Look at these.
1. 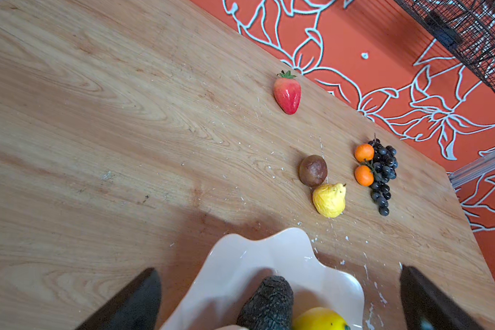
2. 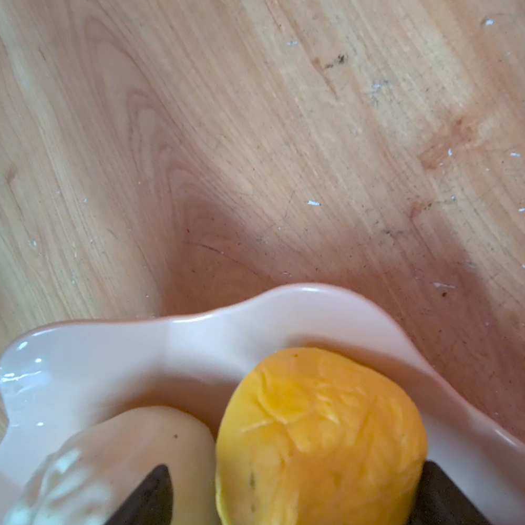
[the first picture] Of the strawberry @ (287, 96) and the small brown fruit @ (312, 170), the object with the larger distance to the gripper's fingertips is the strawberry.
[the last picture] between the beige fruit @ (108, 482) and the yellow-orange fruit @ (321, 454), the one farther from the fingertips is the beige fruit.
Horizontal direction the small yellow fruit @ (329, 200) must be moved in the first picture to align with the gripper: left.
